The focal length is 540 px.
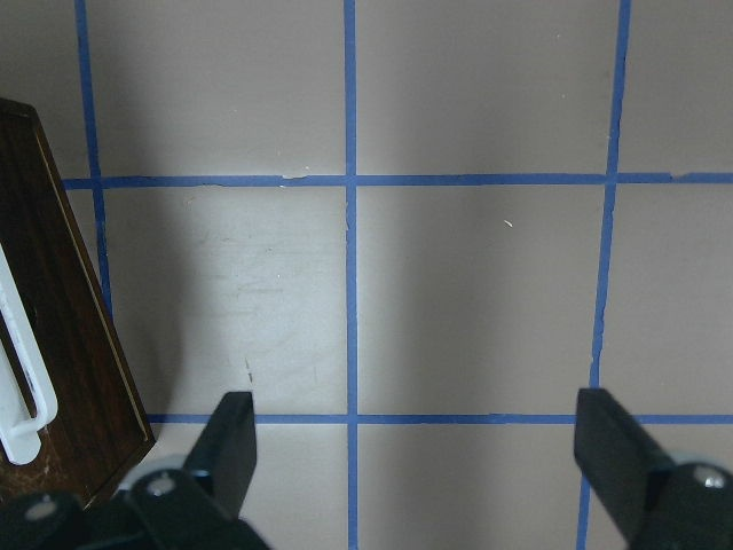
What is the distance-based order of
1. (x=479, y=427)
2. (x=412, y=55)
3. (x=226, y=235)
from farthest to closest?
(x=479, y=427), (x=226, y=235), (x=412, y=55)

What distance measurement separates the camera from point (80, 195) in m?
0.500

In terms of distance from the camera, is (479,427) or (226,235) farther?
(479,427)

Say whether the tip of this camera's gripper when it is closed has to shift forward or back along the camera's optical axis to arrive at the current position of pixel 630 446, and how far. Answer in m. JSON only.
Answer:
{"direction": "back", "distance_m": 0.044}

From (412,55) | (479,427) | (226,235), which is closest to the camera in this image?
(412,55)

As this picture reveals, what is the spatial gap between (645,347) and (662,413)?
7.2 centimetres

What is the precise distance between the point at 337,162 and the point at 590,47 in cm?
24.3

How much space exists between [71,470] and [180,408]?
0.133 metres

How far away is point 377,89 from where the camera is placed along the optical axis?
1.565 feet

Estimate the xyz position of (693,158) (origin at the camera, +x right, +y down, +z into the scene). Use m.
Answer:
(0.287, -0.103, 0.483)

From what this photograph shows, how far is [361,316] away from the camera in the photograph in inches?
20.40

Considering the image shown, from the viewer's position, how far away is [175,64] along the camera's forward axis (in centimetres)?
47.6

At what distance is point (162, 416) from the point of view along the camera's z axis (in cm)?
54.2

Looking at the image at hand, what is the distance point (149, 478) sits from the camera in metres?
0.104

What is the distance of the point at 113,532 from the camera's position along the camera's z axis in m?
0.095

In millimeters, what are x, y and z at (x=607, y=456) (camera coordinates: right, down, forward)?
(54, 43, 125)

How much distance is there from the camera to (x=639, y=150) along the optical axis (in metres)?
0.483

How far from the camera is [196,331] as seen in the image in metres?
0.524

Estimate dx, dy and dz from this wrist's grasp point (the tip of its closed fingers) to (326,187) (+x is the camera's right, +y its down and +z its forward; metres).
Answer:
(-0.056, -0.118, 0.336)

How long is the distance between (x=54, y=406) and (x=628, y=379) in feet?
1.624

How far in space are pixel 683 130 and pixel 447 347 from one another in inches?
11.44

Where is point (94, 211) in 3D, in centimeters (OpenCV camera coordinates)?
(-26.4, -5.8, 50.3)

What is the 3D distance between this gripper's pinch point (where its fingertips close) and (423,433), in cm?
40.3

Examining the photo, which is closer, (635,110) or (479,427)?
(635,110)

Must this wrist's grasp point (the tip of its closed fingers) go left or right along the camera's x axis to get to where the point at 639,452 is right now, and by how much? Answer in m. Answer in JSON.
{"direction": "right", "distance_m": 0.044}

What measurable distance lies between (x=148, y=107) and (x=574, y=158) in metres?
0.388
